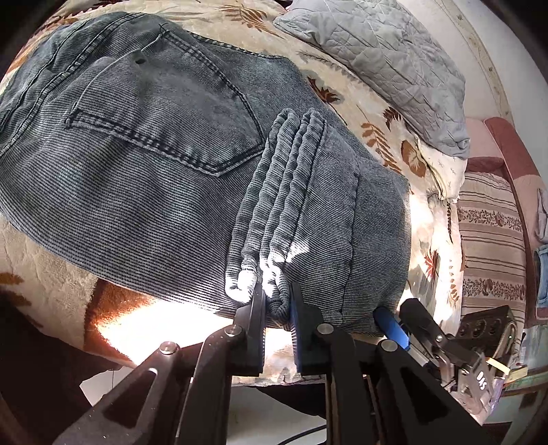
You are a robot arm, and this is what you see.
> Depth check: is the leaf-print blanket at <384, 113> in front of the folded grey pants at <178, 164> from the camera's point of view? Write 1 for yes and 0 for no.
0
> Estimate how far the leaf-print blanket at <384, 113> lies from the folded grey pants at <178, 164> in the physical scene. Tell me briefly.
They're about 47.9 centimeters apart.
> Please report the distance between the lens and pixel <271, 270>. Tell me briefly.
Estimated at 11.9 centimeters.
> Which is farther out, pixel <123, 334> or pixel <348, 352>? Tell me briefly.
Pixel <123, 334> is the more distant one.
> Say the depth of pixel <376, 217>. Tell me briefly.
Around 17.9 centimeters.
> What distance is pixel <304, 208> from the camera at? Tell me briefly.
Looks like 14.0 centimeters.
